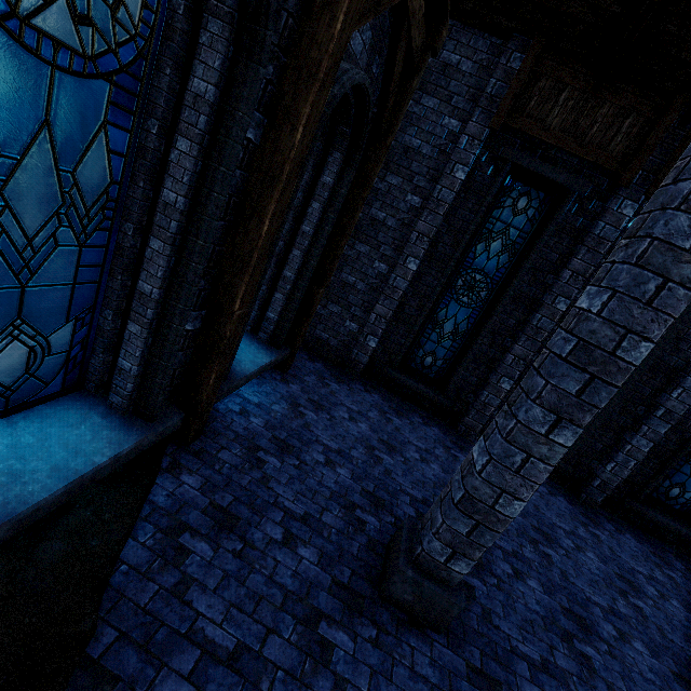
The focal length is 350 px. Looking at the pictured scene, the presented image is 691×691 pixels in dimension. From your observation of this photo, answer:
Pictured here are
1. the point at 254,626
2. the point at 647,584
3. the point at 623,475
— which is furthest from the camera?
the point at 623,475

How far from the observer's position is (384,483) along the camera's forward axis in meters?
5.27

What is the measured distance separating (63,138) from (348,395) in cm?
595

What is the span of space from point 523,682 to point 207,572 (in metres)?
3.30

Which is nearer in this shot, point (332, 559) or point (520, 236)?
point (332, 559)

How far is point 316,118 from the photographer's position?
10.4ft

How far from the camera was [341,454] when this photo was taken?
5438mm

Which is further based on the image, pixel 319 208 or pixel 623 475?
pixel 623 475

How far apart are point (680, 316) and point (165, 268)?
8.78 metres

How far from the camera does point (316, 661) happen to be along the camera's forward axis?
284 centimetres

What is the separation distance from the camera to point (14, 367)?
103 inches

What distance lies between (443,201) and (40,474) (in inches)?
284

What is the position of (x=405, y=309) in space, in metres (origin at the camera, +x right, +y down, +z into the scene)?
(1.37, -0.83, 7.91)

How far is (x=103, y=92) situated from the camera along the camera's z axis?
223cm

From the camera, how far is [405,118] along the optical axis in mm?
6840

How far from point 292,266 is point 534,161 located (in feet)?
16.5

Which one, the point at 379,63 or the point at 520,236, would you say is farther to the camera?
the point at 520,236

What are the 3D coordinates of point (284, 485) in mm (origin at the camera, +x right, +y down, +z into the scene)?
(-769, 1763, 4355)

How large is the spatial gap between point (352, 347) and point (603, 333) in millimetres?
5907

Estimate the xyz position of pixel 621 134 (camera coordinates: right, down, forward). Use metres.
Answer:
(4.83, -3.69, 6.05)

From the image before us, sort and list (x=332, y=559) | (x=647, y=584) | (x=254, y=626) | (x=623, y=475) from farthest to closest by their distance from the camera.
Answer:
(x=623, y=475) → (x=647, y=584) → (x=332, y=559) → (x=254, y=626)

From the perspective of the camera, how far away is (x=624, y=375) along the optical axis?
262 centimetres

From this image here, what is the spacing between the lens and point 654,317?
8.14 feet
